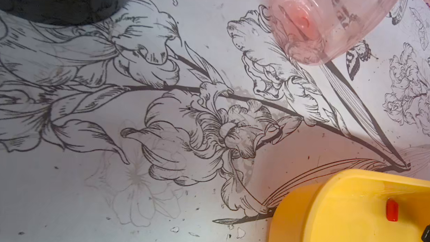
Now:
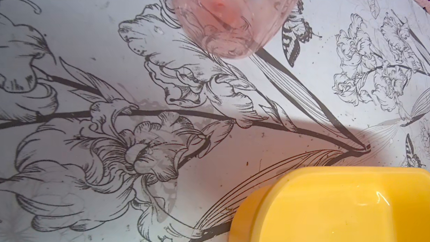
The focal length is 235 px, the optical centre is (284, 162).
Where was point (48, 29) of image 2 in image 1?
[180, 18]
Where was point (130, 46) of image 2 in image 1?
[233, 41]
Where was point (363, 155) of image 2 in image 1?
[404, 172]
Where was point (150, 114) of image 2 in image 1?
[241, 99]
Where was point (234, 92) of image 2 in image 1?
[305, 93]
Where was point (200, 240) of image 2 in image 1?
[265, 216]
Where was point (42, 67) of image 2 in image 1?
[172, 47]
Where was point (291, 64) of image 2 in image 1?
[352, 78]
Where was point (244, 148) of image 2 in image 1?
[308, 144]
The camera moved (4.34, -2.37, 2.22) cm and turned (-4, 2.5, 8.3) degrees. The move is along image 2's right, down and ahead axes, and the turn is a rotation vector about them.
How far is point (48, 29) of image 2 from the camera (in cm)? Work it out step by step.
Same point in image 1: (180, 18)
Lens distortion: small, but non-square pixels can throw off triangulation
Depth by eye ≈ 14.1 cm
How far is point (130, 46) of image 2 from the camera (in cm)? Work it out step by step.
Same point in image 1: (233, 41)
Lens distortion: small, but non-square pixels can throw off triangulation
Depth by eye ≈ 16.4 cm
